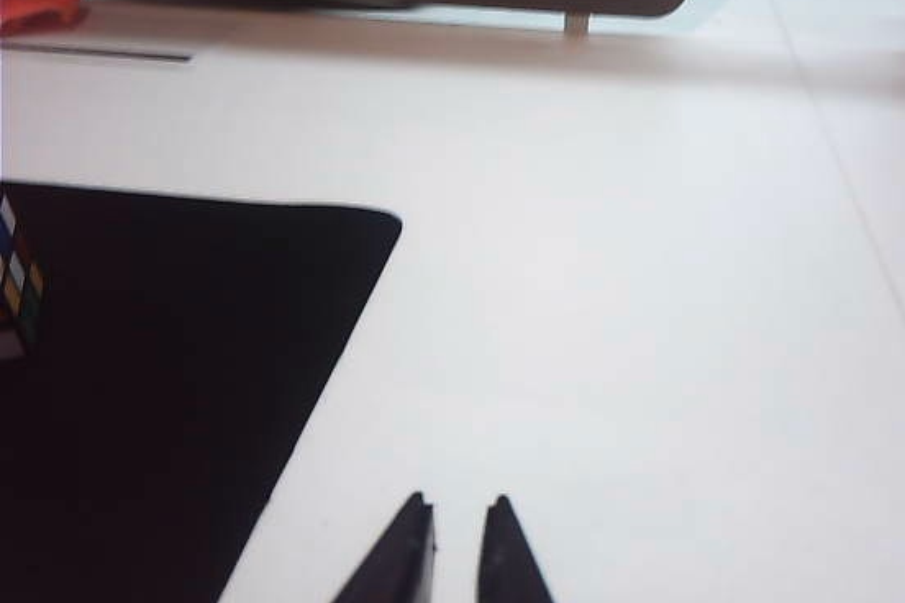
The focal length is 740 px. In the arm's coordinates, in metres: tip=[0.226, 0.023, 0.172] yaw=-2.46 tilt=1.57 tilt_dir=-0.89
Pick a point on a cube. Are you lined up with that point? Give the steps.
Cube: pixel (20, 271)
Going straight down, the gripper lands: below the picture
Error right in the picture ≈ -0.226 m
Error up in the picture ≈ 0.215 m
Picture right, in the arm's axes = (cos(yaw), sin(yaw)) = (cos(-2.46), sin(-2.46)) = (-0.777, -0.630)
Picture up, in the arm's axes = (-sin(yaw), cos(yaw)) = (0.630, -0.777)
Move = error right × picture right + error up × picture up = -0.226 × (-0.777, -0.630) + 0.215 × (0.630, -0.777) = (0.311, -0.025) m
New position = tip + move = (0.226, 0.023) + (0.311, -0.025) = (0.537, -0.002) m
Distance to move = √(0.311² + (-0.025)²) = 0.312 m
Lined up (within 0.02 m)? 0.312 ≥ 0.02, so no
